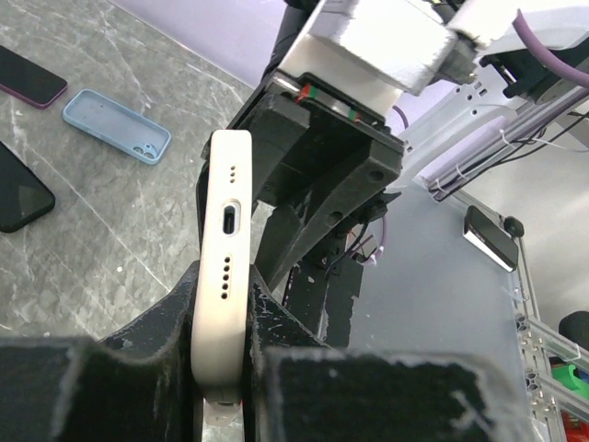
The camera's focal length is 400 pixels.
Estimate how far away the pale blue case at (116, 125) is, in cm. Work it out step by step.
Physical span ≈ 15.5 cm
Endpoints: (70, 102), (164, 150)
Span in the image = √((164 − 70)² + (150 − 102)²) = 106 px
Distance from the camera = focal length × physical span / span in the image = 400 × 15.5 / 106 = 58.5 cm
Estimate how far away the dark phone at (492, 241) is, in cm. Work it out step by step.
Physical span ≈ 15.3 cm
Endpoints: (465, 217), (517, 262)
Span in the image = √((517 − 465)² + (262 − 217)²) = 69 px
Distance from the camera = focal length × physical span / span in the image = 400 × 15.3 / 69 = 88.7 cm
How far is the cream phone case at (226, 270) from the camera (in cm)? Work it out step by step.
Physical span ≈ 1.2 cm
Endpoints: (199, 269), (249, 272)
Span in the image = √((249 − 199)² + (272 − 269)²) = 50 px
Distance from the camera = focal length × physical span / span in the image = 400 × 1.2 / 50 = 9.6 cm
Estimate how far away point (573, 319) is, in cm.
132.1
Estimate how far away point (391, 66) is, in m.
0.137
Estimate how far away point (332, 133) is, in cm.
19.3
